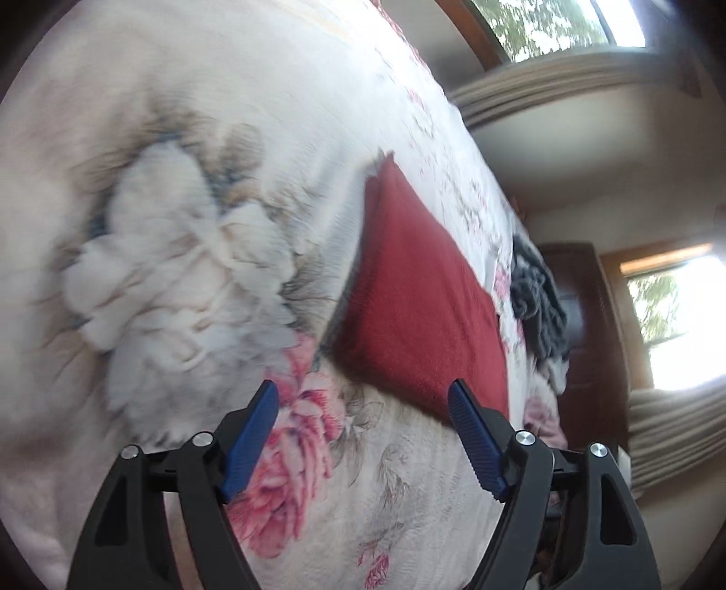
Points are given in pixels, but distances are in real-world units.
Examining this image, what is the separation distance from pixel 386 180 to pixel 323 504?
299 mm

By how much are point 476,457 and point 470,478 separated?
328 millimetres

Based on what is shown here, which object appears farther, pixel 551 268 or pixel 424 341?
pixel 551 268

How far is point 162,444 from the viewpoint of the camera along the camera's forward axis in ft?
0.239

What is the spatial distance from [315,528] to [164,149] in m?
0.205

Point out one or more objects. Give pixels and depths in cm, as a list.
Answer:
- floral bedspread (190, 135): 10.0 cm

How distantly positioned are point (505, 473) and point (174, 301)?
12.6 cm

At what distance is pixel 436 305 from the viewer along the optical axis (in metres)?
0.299

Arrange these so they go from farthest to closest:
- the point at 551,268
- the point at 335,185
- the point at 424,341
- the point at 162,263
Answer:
the point at 551,268, the point at 424,341, the point at 335,185, the point at 162,263

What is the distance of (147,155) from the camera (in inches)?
3.21

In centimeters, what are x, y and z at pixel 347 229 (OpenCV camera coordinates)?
(-1.0, -5.6, 19.3)

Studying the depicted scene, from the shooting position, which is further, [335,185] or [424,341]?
[424,341]

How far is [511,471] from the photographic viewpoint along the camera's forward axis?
0.062 m

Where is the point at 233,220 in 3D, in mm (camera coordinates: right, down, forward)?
(-61, -41, 118)

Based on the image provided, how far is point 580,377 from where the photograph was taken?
1.047 meters

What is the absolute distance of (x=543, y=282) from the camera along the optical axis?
97.5cm

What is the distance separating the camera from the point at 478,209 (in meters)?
0.744

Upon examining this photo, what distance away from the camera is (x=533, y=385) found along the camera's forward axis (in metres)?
0.852
